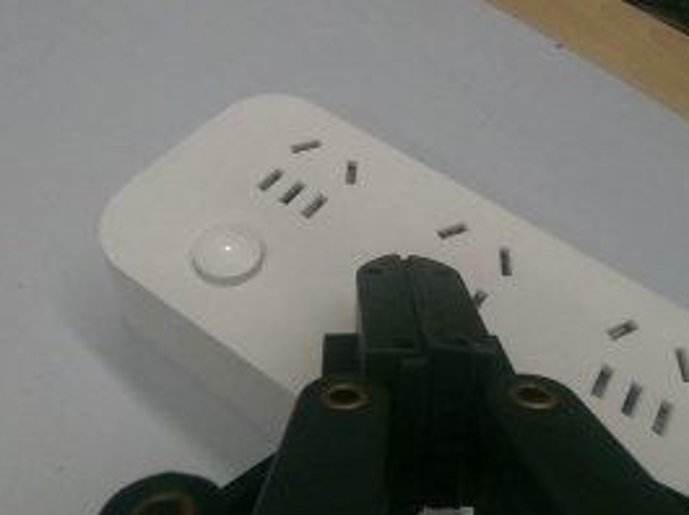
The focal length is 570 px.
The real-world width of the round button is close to 0.5 inches.
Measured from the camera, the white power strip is 4.9 inches away.
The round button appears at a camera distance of 4.6 inches.
